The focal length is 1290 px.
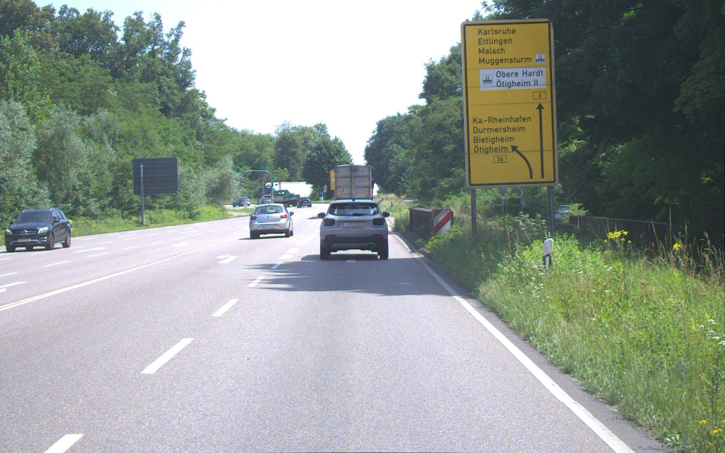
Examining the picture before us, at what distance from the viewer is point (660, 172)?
42641mm

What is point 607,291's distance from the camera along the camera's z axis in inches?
605

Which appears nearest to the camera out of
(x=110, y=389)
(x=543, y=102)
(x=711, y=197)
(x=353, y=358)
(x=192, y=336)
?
(x=110, y=389)

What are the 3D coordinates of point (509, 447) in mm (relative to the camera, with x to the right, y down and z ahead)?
(961, 1440, 8303)

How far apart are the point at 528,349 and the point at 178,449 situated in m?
6.36

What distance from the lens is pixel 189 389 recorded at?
1065 centimetres

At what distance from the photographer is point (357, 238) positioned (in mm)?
32139

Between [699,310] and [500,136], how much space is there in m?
18.5

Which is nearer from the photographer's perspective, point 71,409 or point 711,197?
point 71,409

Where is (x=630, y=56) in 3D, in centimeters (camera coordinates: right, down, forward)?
(559, -341, 2679)

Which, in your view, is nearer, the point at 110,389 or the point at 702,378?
the point at 702,378

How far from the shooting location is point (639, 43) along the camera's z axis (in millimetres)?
26914

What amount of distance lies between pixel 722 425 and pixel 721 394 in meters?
1.26

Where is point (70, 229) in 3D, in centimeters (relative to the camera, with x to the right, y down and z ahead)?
(-1253, 32, 5587)

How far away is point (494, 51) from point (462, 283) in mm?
7906

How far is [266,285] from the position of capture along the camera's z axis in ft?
76.9

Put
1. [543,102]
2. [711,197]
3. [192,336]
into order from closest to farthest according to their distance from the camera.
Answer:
1. [192,336]
2. [543,102]
3. [711,197]

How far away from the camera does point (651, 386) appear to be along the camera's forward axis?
31.7 ft

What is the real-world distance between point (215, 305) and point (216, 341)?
15.3 ft

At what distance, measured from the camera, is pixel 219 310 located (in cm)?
1817

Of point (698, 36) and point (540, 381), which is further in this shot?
point (698, 36)

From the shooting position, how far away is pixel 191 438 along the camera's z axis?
846cm

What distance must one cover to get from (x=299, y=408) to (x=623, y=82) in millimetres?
19197
